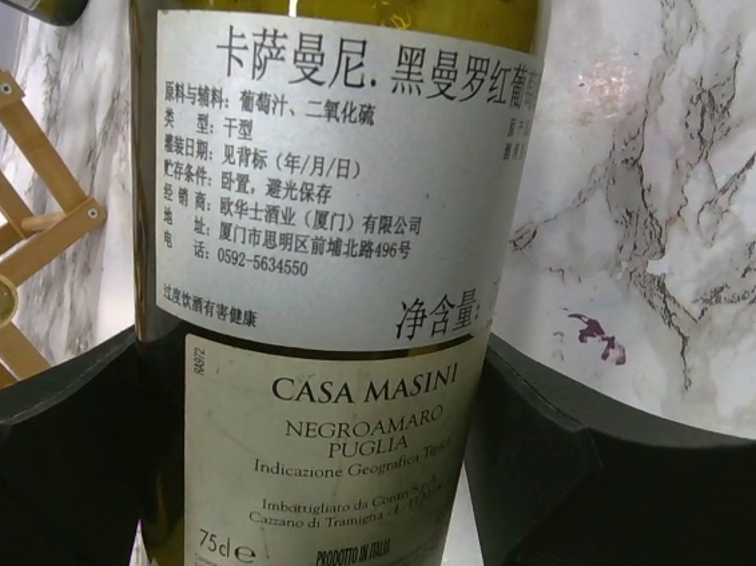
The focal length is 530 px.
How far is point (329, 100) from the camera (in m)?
0.067
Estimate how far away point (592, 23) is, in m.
0.216
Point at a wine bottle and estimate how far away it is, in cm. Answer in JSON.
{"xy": [335, 87], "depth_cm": 6.7}
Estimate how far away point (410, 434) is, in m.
0.089
